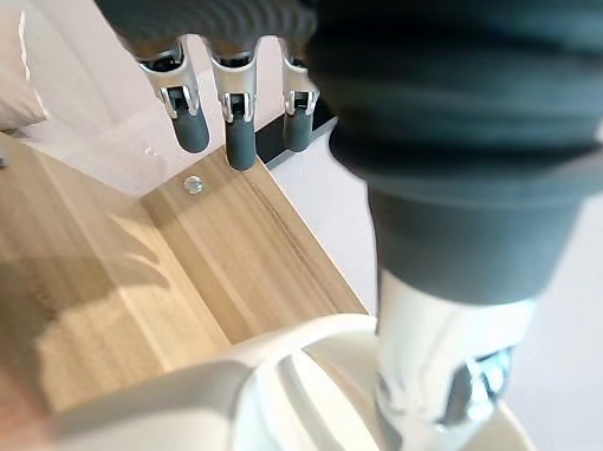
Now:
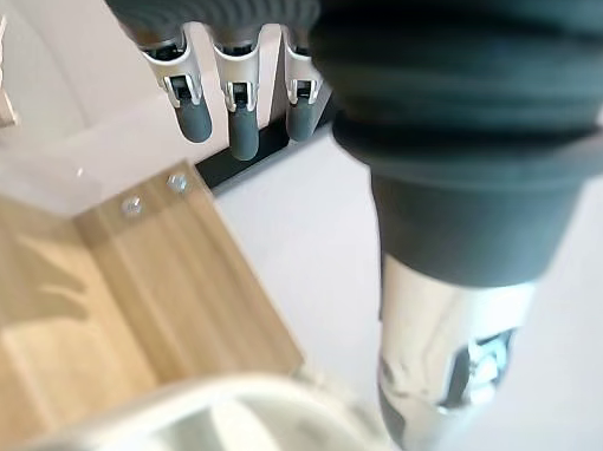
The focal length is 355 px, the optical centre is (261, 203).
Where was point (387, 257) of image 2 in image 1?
on the gripper
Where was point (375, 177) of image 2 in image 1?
on the gripper
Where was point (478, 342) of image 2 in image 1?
on the gripper
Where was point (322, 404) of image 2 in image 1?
hidden
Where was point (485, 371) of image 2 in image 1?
on the gripper
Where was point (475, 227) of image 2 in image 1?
on the gripper
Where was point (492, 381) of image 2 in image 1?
on the gripper
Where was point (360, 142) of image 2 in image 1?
on the gripper
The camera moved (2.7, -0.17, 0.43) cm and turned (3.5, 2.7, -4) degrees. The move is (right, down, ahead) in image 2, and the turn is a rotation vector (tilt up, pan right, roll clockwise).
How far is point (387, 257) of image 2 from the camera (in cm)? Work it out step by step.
Same point in image 1: it moves with the camera, so can't triangulate
Depth ≈ 6.9 cm
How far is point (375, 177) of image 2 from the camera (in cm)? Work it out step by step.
Same point in image 1: it moves with the camera, so can't triangulate
Depth ≈ 6.4 cm
